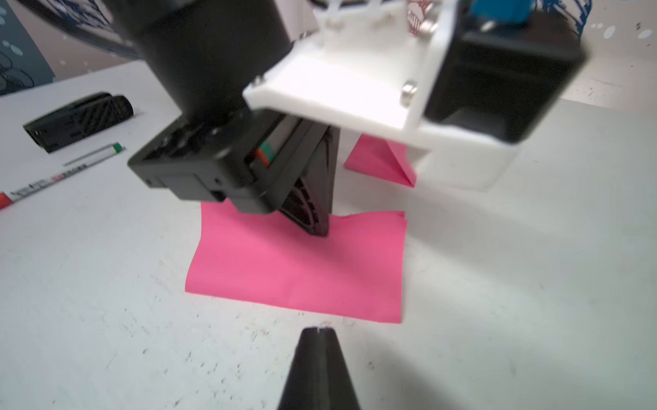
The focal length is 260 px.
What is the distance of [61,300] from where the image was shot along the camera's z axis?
16.9 cm

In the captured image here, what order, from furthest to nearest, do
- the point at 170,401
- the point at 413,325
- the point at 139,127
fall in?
1. the point at 139,127
2. the point at 413,325
3. the point at 170,401

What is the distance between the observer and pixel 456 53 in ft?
0.216

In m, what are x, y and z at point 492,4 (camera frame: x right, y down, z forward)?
(0.042, -0.048, 0.066)

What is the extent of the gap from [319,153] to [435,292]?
0.130 meters

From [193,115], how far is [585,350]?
0.249m

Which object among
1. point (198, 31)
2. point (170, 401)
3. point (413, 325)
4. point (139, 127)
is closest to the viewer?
point (198, 31)

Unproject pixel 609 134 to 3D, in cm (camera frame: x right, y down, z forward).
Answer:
(36.8, -8.7, 35.3)

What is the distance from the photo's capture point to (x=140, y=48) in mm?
88

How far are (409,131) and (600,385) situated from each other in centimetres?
18.5

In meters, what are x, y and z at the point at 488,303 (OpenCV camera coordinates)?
(0.109, 0.062, 0.185)

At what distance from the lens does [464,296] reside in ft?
0.614

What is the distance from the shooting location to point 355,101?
85 millimetres

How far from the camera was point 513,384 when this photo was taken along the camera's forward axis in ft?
0.503

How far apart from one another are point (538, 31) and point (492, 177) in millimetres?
39

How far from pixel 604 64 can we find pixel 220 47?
1.986ft

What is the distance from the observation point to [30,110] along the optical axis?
348 millimetres

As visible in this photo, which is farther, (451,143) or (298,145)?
(298,145)

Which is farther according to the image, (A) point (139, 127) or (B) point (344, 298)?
(A) point (139, 127)

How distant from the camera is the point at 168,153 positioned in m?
0.102

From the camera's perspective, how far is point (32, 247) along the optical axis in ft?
0.641

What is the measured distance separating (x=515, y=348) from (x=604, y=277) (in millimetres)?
104
